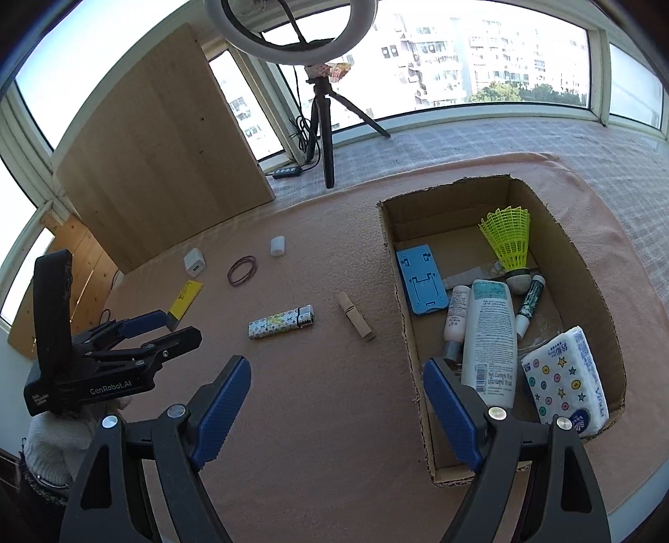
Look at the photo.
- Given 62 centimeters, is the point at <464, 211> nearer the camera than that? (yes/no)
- yes
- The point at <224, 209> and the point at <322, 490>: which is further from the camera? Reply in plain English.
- From the camera's viewpoint, the farther of the point at <224, 209> and the point at <322, 490> is the point at <224, 209>.
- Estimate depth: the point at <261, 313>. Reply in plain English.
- From the lens, the point at <261, 313> is about 31.5 centimeters away.
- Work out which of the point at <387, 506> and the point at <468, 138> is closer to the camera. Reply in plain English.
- Of the point at <387, 506> and the point at <468, 138>, nearest the camera position is the point at <387, 506>.
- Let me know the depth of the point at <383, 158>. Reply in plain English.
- The distance from the camera to the point at <383, 158> is 42.3 centimeters.
